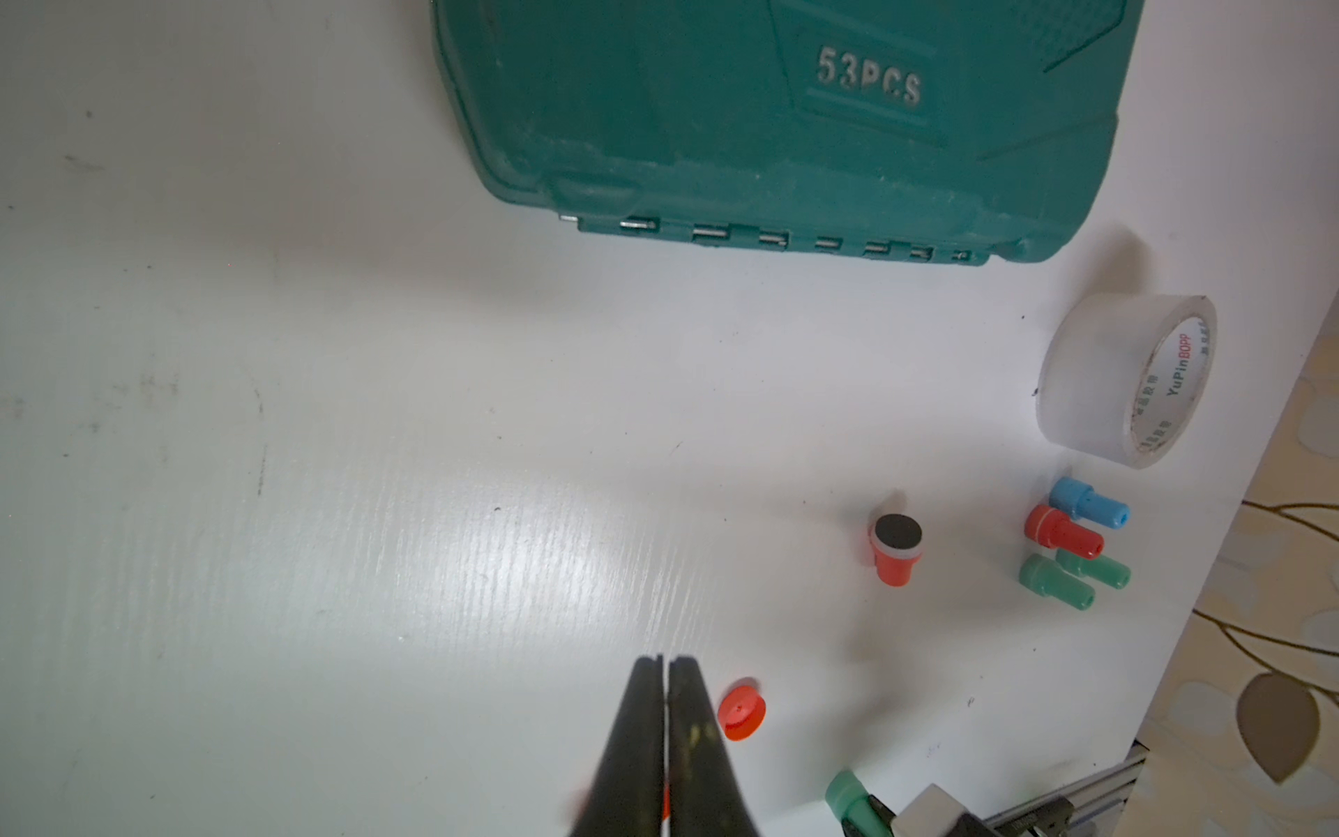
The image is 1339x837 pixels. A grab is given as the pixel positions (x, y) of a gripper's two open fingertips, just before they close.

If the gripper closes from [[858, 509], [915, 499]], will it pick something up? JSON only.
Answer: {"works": false, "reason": "slips"}

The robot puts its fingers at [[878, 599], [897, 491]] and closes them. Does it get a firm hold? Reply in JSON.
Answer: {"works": true}

